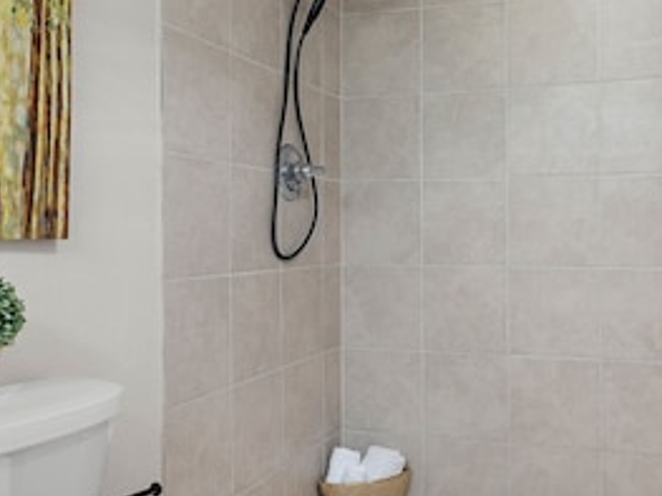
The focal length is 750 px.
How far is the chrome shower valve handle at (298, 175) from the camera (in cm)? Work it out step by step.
Edge pixels: (292, 143), (292, 202)
Physical span ≈ 17.5 cm
Apparent span = 202 - 143 = 59 px
Depth = focal length · physical span / apparent span = 750 · 17.5 / 59 = 222.5 cm
